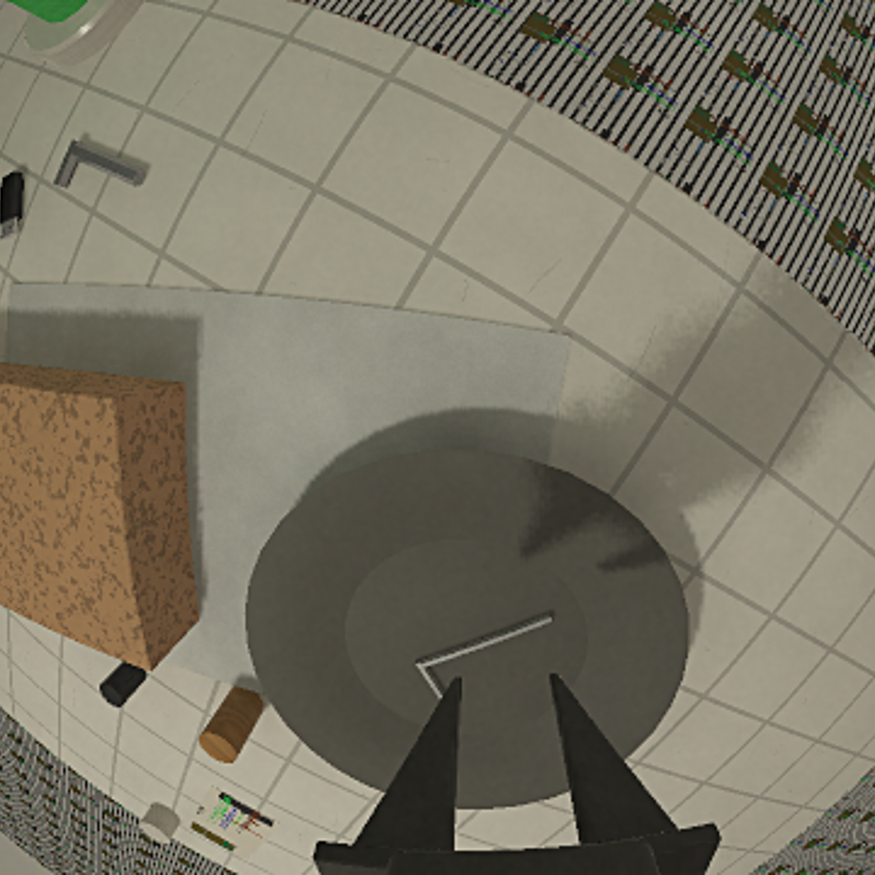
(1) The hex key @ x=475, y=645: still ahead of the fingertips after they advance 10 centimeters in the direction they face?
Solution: nope
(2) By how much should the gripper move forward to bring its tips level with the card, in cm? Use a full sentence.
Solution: Depth-wise, along the approach, the card lies in front of the fingers by 7.0 centimeters.
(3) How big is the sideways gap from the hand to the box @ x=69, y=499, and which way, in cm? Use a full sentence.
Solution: The left/right gap between the gripper fingers and the box @ x=69, y=499 measures 17.6 centimeters to the left.
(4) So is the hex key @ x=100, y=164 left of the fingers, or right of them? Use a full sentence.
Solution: To center on the hex key @ x=100, y=164, the arm must translate left.
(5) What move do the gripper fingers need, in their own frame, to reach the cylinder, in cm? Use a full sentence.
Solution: Relative to the gripper's fingertips, the cylinder is positioned 13.4 centimeters to the left, 6.9 centimeters down and 3.6 centimeters forward.
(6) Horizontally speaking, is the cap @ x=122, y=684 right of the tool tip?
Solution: nope
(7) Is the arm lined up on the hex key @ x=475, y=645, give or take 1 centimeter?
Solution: nope
